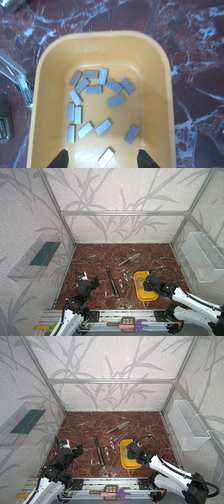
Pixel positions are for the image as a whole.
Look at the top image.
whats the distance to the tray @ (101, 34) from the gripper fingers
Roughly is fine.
The fingertips are 13 centimeters from the tray @ (101, 34).
